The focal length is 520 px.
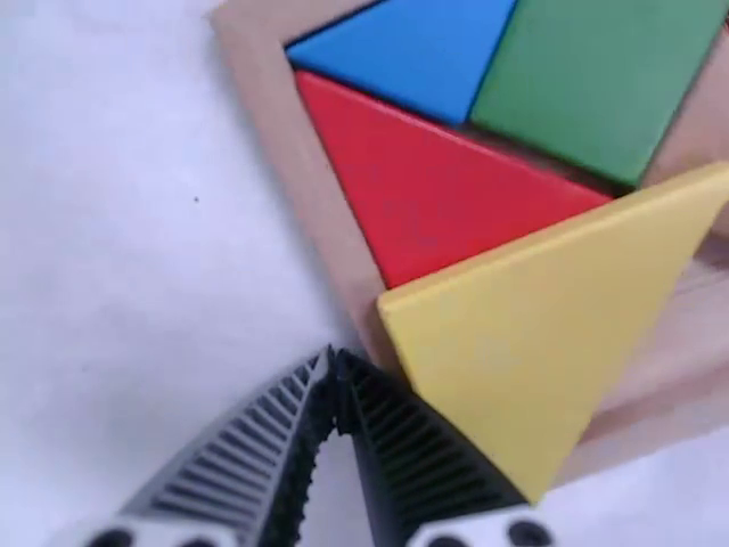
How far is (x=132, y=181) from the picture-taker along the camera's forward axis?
9.2 cm

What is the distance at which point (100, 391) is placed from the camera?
0.11 meters

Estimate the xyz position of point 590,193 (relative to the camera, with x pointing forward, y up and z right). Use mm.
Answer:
(92, 13, 42)

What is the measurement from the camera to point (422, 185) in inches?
3.64

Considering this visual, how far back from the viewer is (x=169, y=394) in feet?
0.36

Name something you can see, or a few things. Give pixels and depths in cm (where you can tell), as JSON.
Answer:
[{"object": "red triangle", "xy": [439, 194], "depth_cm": 9.3}, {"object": "yellow triangle", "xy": [547, 331]}, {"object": "light blue triangle", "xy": [417, 51], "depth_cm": 8.5}, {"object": "green square", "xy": [597, 80], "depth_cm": 8.5}]

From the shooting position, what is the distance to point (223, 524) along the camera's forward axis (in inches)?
3.15

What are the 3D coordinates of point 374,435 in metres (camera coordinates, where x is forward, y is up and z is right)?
(0.100, -0.033, 0.004)

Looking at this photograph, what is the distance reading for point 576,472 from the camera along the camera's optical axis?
0.364 feet

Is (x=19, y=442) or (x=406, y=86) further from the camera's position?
(x=19, y=442)

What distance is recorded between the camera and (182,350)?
0.343 ft

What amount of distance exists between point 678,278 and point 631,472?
5.2 cm

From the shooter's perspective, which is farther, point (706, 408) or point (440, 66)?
point (706, 408)

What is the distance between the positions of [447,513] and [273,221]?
0.06 m

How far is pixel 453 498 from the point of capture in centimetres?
8.7

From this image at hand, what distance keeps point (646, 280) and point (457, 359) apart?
1.41 inches

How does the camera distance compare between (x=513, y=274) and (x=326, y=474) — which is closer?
(x=513, y=274)

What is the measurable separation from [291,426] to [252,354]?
1.6 cm
